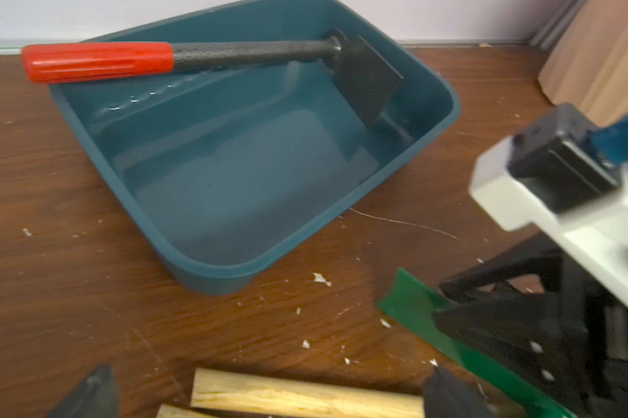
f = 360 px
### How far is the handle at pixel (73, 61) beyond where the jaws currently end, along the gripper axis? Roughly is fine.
approximately 21 cm

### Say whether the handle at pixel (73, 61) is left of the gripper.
yes

